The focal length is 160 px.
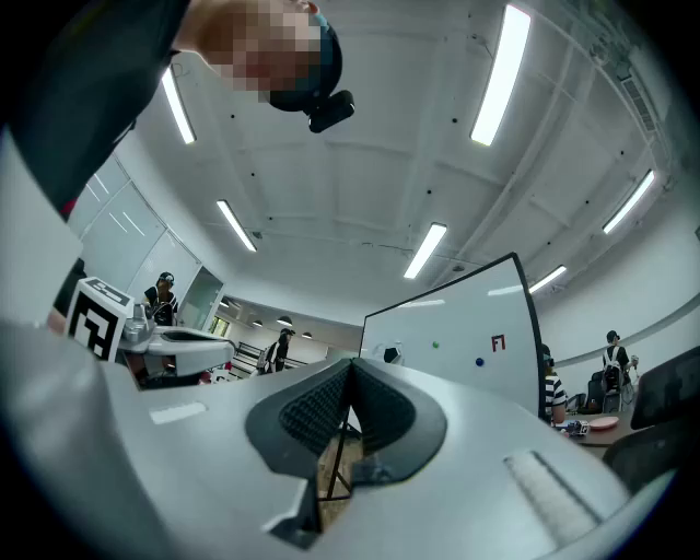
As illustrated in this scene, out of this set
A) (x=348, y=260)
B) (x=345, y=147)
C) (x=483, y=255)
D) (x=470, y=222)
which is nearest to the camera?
(x=345, y=147)

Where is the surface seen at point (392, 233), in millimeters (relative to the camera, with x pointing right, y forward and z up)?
(773, 3161, 842)

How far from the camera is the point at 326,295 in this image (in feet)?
13.467

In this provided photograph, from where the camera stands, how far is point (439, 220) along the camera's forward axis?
102.83 inches

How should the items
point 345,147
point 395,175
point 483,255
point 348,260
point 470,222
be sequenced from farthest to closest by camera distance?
point 348,260, point 483,255, point 470,222, point 395,175, point 345,147

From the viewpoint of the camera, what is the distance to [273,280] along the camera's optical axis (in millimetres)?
4144

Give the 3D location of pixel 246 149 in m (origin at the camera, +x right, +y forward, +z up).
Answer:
(-1.747, 2.027, 2.082)

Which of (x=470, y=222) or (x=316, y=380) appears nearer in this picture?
(x=316, y=380)

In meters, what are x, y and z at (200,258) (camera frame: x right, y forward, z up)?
(-3.394, 2.890, 0.385)

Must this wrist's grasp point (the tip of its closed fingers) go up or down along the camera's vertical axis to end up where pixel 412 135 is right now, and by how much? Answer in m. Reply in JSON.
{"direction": "up", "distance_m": 1.859}

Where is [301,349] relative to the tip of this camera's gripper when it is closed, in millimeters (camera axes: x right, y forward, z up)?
(-1702, 4939, -2378)

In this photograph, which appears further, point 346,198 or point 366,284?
point 366,284

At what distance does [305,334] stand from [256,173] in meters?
4.616

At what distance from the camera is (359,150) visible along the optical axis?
1.987 meters

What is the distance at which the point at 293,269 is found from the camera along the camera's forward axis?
430.4 cm

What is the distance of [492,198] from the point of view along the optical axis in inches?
76.23

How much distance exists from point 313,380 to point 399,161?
8.680 feet

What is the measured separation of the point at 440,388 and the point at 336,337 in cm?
544.0

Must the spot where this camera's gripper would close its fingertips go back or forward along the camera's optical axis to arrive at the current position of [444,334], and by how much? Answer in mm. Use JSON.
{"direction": "forward", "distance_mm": 579}

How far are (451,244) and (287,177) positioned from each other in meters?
3.315

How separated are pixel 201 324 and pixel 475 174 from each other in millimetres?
6041

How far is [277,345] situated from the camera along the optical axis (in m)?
2.523

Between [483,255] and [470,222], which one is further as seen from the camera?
[483,255]

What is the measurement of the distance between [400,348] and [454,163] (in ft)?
7.807

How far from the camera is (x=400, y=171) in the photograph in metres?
2.133

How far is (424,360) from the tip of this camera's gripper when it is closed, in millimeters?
799

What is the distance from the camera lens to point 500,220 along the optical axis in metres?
1.982
